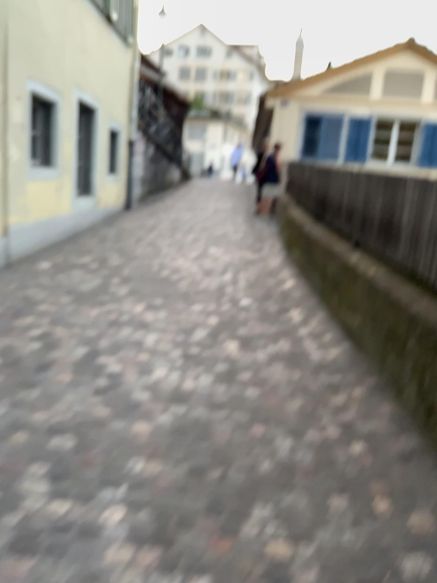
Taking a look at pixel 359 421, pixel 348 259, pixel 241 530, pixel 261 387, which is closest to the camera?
pixel 241 530

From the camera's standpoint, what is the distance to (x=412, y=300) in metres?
2.83

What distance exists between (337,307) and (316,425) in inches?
68.2

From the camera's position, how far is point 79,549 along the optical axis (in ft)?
5.57

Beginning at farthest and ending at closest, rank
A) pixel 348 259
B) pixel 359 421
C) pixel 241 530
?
pixel 348 259
pixel 359 421
pixel 241 530

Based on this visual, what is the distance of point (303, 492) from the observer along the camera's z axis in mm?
2127

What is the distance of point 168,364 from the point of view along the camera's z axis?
127 inches

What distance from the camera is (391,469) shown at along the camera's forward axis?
2.29 metres

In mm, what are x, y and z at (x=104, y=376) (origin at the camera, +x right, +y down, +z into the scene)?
(-678, 544, 2961)

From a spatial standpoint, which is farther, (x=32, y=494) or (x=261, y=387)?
(x=261, y=387)

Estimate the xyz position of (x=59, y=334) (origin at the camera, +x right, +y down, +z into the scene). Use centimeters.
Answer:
(-112, 35, 348)

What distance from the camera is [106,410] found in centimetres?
259

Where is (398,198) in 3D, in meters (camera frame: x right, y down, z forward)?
(1.20, -0.58, 3.29)

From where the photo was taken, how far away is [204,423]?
2.57 meters

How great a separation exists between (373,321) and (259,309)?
141 centimetres

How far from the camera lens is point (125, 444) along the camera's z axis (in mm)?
2307

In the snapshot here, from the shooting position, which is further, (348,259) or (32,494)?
(348,259)

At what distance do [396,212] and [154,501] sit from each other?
240cm

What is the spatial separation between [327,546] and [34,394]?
65.9 inches

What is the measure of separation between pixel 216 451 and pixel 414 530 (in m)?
0.90

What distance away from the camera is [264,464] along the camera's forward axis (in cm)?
229

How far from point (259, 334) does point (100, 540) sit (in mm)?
2375
